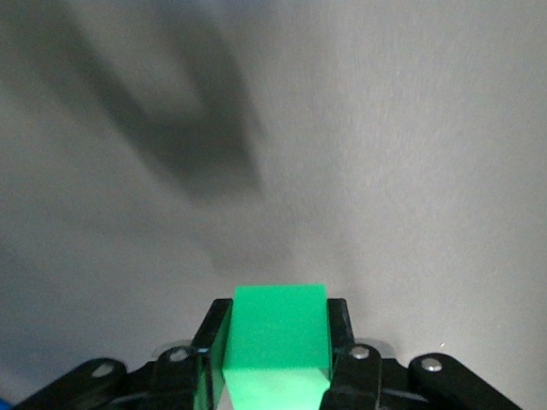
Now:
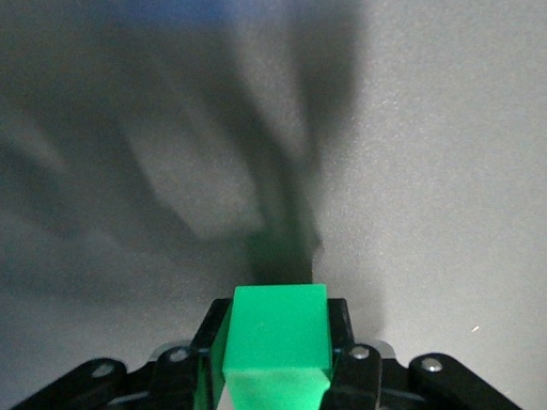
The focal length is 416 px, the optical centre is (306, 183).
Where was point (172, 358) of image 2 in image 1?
on the gripper
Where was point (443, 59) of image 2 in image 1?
[376, 231]
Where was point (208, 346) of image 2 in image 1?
on the gripper
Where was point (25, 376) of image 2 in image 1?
hidden
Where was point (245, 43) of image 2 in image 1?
[279, 239]
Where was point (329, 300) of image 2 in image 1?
on the gripper
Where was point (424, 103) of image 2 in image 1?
[371, 247]
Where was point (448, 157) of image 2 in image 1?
[391, 266]
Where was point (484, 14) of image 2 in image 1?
[391, 213]
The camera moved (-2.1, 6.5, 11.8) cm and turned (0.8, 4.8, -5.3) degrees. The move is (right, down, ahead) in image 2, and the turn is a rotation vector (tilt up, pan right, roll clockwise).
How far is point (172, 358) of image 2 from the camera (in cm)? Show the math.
Match in image 1: it moves with the camera, so can't triangulate
Estimated depth ≈ 11.6 cm
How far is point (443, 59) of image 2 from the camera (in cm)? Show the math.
Match in image 1: (376, 231)
Lens distortion: small
Without the rotation = (376, 231) rotated by (-0.8, -4.8, 5.3) degrees = (336, 241)
Parallax in y = 241 - 59 = 182 px
Pixels from centre = 241 - 183 = 58 px
Depth = (focal length * move down - pixels from centre * move ahead) / parallax = (416 * 6.5 - 58 * 11.8) / 182 = (2704 - 684.4) / 182 = 2019.6 / 182 = 11.1 cm
